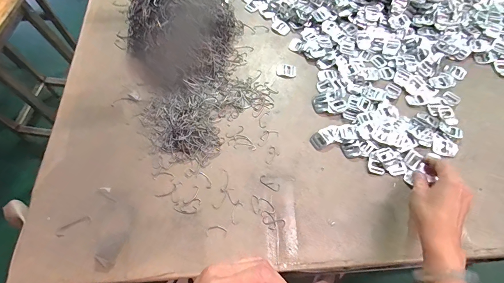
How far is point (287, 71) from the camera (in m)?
0.57
